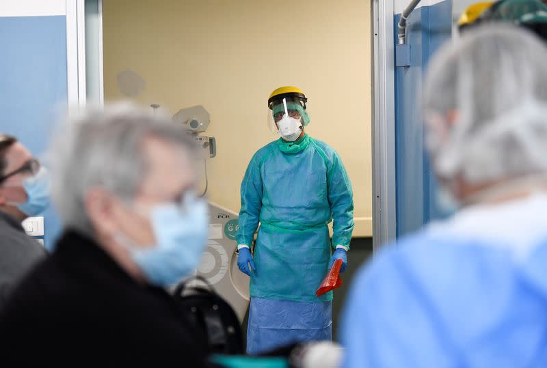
Q1. If I'm looking through this camera, how far away is the healthcare worker in green gown at (x=292, y=228)?
A: 3.20 meters B: 6.58 meters C: 2.23 meters D: 4.59 meters
A1. D

Q2. Between pixel (x=462, y=309) and pixel (x=121, y=18), which is further from where the shot was taken?
A: pixel (x=121, y=18) B: pixel (x=462, y=309)
A2. A

Q3. what depth is pixel (x=318, y=58) at
A: 5.67 meters B: 10.32 meters
A3. A

